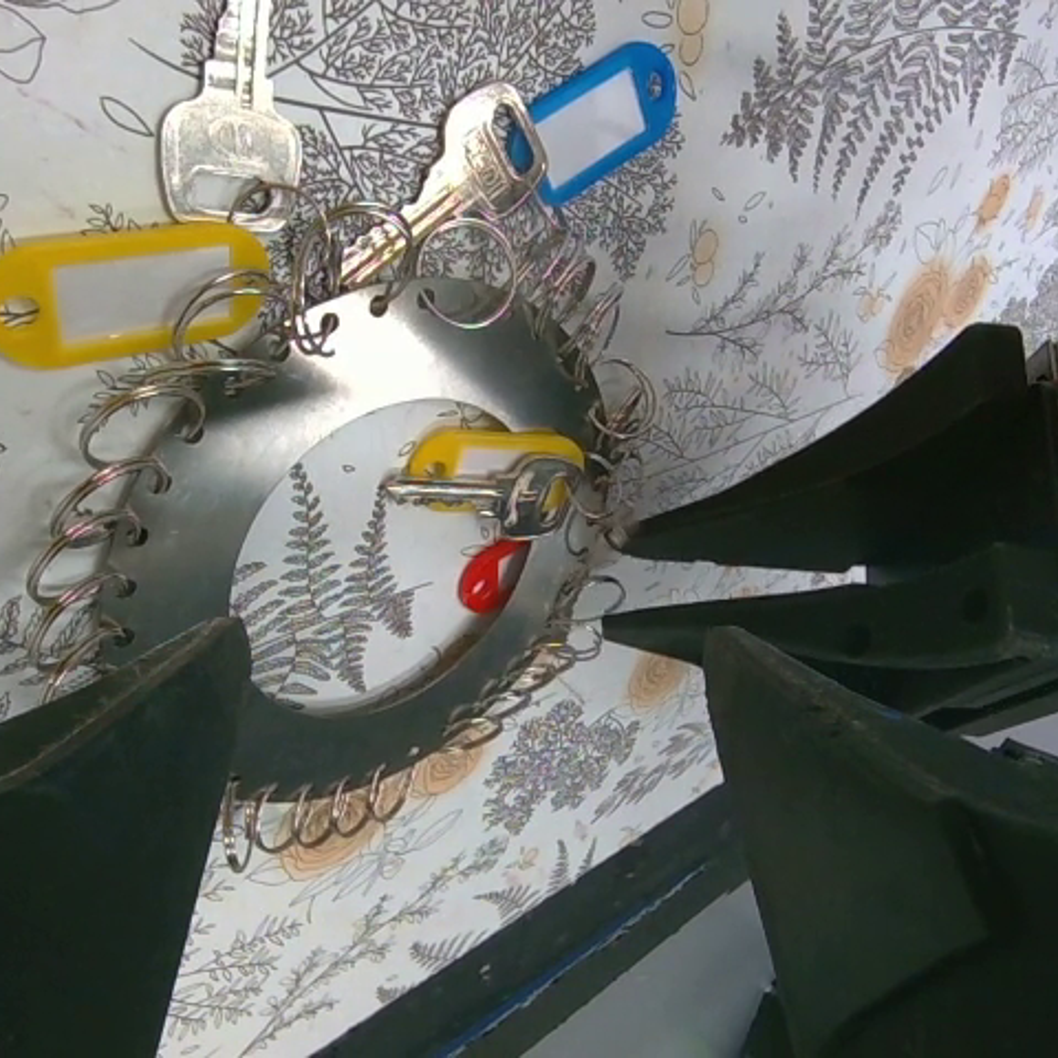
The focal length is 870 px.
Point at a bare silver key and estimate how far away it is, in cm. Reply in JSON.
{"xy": [223, 144], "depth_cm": 14.6}
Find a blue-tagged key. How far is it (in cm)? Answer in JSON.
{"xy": [598, 100], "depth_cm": 19.0}
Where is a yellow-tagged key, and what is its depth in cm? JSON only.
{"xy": [124, 287], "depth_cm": 14.6}
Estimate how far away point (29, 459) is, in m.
0.149
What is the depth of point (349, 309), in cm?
17.6
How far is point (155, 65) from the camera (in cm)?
13.4
